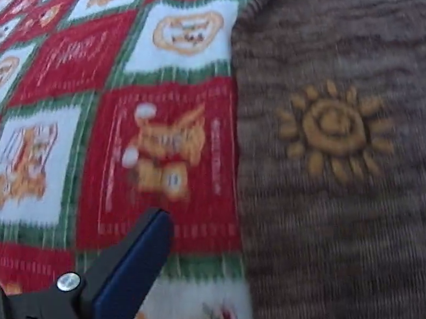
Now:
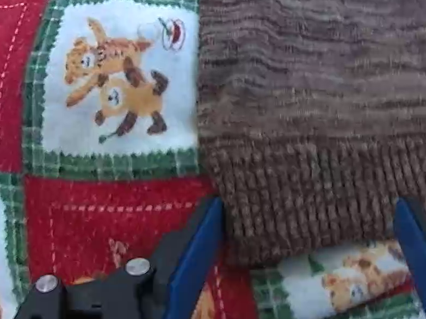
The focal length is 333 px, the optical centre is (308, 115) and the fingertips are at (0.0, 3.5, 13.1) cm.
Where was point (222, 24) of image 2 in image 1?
[279, 306]
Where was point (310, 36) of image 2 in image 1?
[386, 292]
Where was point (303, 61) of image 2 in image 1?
out of view
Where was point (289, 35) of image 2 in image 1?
[360, 300]
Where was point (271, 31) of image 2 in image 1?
[338, 307]
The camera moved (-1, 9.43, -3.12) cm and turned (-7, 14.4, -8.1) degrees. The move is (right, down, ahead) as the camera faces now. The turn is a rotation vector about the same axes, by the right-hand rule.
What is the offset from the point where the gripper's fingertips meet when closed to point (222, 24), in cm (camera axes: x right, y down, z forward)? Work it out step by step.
Match in image 1: (279, 306)
Lens distortion: too large to triangulate
Depth ≈ 14.1 cm
Right of the camera ≈ -3.8 cm
Down from the camera ≈ -4.0 cm
From the fingertips = (right, down, depth) − fingertips = (-3.8, -4.0, 14.1) − (0.0, 3.5, 13.1) = (-3.8, -7.5, 1.0) cm
Between the fingers? no
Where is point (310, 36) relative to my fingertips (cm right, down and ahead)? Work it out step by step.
Match in image 1: (386, 292)
Lens distortion: too large to triangulate
Depth ≈ 15.2 cm
Right of the camera = (x − centre x) × depth ÷ focal length = (310 − 308) × 15.2 ÷ 333 = 0.1 cm
Down from the camera = (y − centre y) × depth ÷ focal length = (36 − 115) × 15.2 ÷ 333 = -3.6 cm
From the fingertips = (right, down, depth) − fingertips = (0.1, -3.6, 15.2) − (0.0, 3.5, 13.1) = (0.1, -7.1, 2.1) cm
Between the fingers? no
